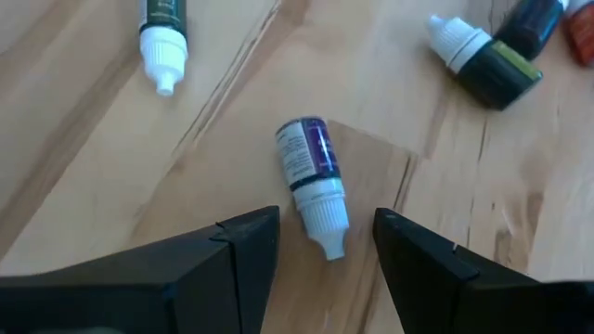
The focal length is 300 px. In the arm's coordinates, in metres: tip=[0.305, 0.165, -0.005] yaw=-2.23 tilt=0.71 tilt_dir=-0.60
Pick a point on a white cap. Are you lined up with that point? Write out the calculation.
White cap: at (163, 44)
Spot straight below the gripper: (331, 218)
Gap right in the image ≈ -0.064 m
Gap up in the image ≈ 0.065 m
Image right, in the arm's axes = (cos(yaw), sin(yaw)) = (cos(-2.23), sin(-2.23)) = (-0.612, -0.790)
Image up, in the arm's axes = (-sin(yaw), cos(yaw)) = (0.790, -0.612)
Move = gap right * image right + gap up * image up = -0.064 * (-0.612, -0.790) + 0.065 * (0.790, -0.612) = (0.091, 0.011) m
Target = tip + move = (0.305, 0.165) + (0.091, 0.011) = (0.396, 0.176) m
Length of the move = sqrt(0.091^2 + 0.011^2) = 0.092 m
Lined up (within 0.02 m)? 0.092 >= 0.02, so no
